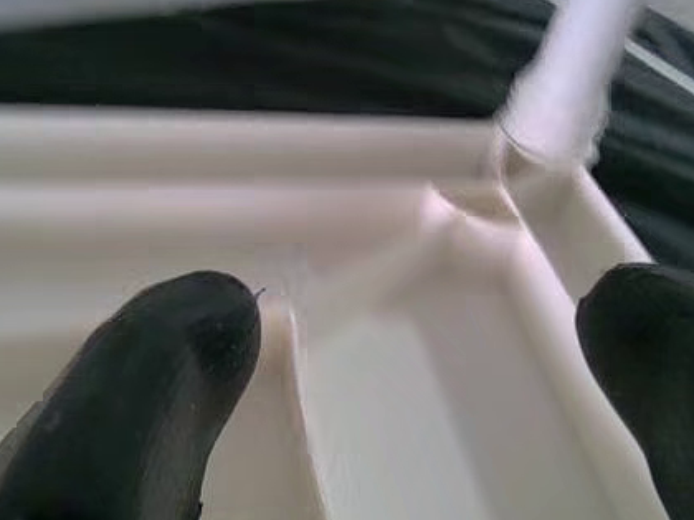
### Estimate the camera's range to point (651, 335). A rough figure will do. Say it as you would aloud.
eight centimetres

### What's the depth to point (151, 406)? A rough figure will do. Say it as you would aloud.
seven centimetres

### How far is point (651, 335) away from point (242, 385)? A rough figure will do. Say it as you would aloud.
six centimetres

### Less than 5 centimetres from the camera: is that where point (625, 276) is? Return a boolean.
false

### Say the depth of point (212, 390). A rough figure will do. Say it as you would aloud.
eight centimetres

### Check whether point (605, 335) lies at a greater depth than point (144, 441). Return a boolean.
true

